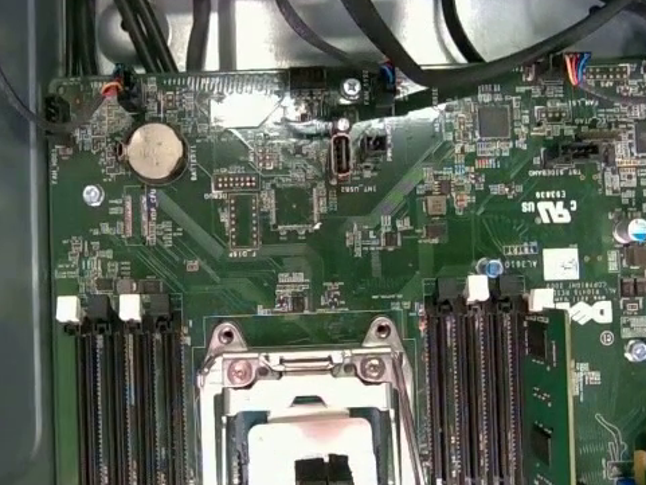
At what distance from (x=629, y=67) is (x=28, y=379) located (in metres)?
0.24

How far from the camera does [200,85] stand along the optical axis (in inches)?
7.63

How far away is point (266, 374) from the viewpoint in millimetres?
185

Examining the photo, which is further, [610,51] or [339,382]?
[610,51]

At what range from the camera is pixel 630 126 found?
203 millimetres

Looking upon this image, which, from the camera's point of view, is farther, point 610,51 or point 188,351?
point 610,51

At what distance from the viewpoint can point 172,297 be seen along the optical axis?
7.39 inches

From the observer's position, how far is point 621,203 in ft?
0.66

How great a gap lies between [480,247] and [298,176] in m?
0.07

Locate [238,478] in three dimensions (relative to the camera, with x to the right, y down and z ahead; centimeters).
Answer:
(-3.0, 8.3, 18.3)

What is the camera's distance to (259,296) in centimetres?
19.0

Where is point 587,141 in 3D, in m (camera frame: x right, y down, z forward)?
(0.094, -0.036, 0.195)

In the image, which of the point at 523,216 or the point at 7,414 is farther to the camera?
the point at 523,216

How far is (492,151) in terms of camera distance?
199 mm

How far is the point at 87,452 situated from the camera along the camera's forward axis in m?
0.18

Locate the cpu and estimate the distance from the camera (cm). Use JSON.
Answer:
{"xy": [270, 465], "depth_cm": 17.7}

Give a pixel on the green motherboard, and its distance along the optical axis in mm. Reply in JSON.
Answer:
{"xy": [309, 215], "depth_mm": 193}

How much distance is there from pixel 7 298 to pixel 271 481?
105 millimetres

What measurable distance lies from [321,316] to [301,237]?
0.096 ft
